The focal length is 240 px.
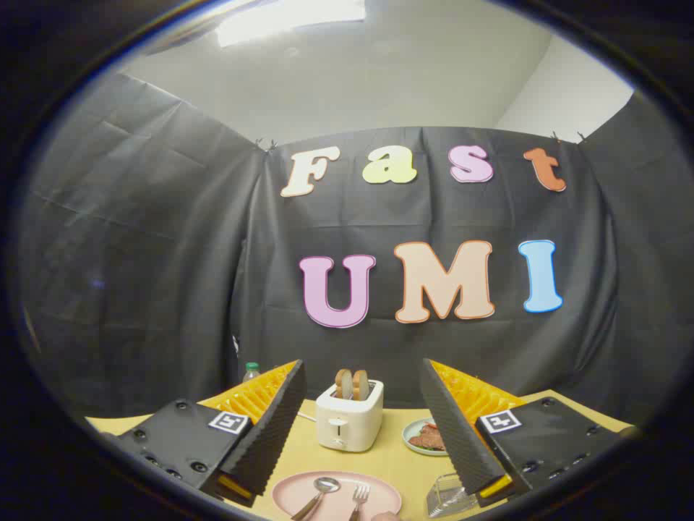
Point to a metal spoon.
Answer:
(323,488)

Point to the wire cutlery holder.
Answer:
[446,495]

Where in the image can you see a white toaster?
(348, 422)

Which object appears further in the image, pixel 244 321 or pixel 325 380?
pixel 244 321

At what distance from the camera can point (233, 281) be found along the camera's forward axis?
989mm

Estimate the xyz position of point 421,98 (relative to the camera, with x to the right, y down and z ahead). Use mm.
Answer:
(538, -1479, 1369)

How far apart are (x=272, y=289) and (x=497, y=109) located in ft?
7.28

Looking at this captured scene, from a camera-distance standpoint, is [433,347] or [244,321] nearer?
[433,347]

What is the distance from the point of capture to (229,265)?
0.98 metres

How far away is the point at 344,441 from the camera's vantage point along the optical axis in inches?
13.96

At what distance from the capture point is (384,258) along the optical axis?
86.3 centimetres

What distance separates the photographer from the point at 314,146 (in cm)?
122.2

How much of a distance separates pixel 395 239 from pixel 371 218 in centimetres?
14.8

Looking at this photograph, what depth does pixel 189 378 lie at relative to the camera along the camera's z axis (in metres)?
0.71

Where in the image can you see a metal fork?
(358,499)

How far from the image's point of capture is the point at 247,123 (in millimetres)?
1619

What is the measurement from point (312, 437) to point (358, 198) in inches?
39.43

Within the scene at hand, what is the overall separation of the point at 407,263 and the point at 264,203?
2.558 feet

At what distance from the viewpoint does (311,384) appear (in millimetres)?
782

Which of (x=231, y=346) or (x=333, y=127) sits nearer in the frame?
(x=231, y=346)

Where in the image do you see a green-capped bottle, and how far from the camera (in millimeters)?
(251, 372), 480 millimeters

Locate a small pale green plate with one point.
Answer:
(410,446)

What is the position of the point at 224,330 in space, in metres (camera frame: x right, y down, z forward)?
(-0.546, 0.340, 0.899)
